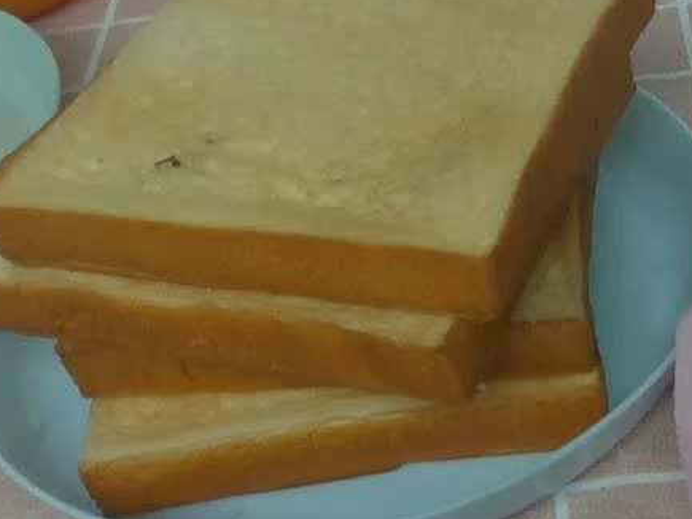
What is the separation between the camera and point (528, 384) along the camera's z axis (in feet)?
0.990

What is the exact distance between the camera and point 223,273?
0.302 m

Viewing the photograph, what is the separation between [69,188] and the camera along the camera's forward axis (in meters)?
0.326

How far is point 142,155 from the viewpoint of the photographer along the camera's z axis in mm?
335

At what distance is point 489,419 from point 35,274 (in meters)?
0.100

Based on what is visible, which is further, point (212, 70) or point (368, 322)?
point (212, 70)

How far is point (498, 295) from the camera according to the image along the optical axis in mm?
282

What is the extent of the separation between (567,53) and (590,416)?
0.083m

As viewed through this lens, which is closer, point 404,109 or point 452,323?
point 452,323

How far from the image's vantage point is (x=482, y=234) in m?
0.282

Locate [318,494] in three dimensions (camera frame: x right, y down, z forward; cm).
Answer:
(-0.6, 5.2, 32.0)

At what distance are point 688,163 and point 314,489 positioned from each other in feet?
0.416

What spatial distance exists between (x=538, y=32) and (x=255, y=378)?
0.102 meters

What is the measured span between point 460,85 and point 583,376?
0.072m

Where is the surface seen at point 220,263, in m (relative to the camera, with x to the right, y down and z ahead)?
(-0.025, 0.001, 0.301)

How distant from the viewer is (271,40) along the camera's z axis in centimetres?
35.7

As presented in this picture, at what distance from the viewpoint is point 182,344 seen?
313 millimetres

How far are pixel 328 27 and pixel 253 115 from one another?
0.034 meters

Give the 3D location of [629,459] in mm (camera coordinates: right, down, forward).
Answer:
(61, 43, 307)

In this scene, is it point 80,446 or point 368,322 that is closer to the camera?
point 368,322

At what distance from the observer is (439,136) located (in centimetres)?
31.4
